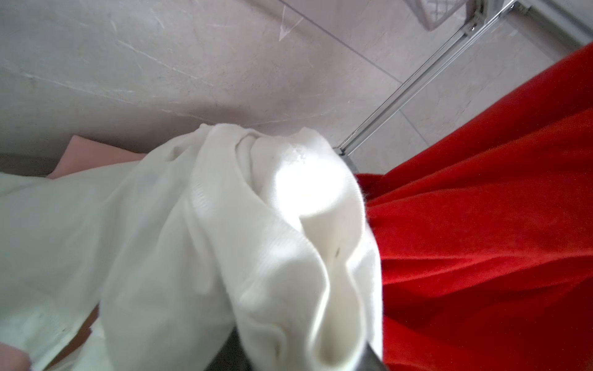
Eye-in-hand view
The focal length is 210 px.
Query: what depth is the surface at [172, 62] at
In centimeters, please.
Result: 21.3 cm
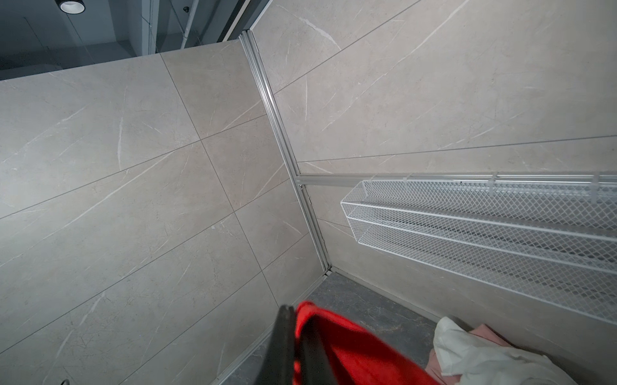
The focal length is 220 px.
Query: what depth is the surface at [532, 180] at
In centimeters, please.
Result: 34.8 cm
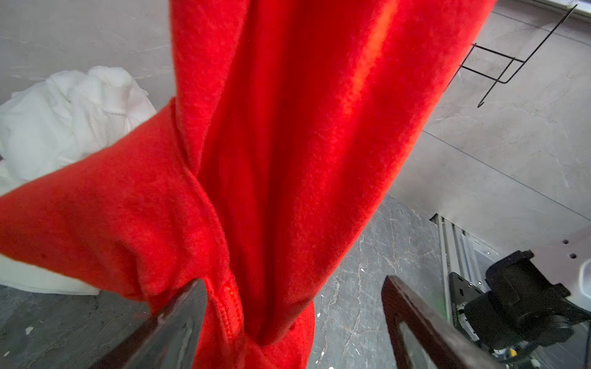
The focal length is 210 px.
Query: what depth is the surface at [213, 244] at
In centimeters, please.
Result: 9.5 cm
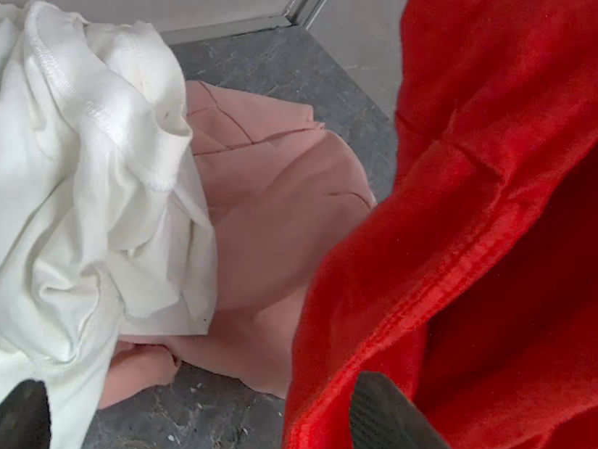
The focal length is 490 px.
Query: what depth is the surface at [49, 132] at
In centimeters, please.
Result: 21.4 cm
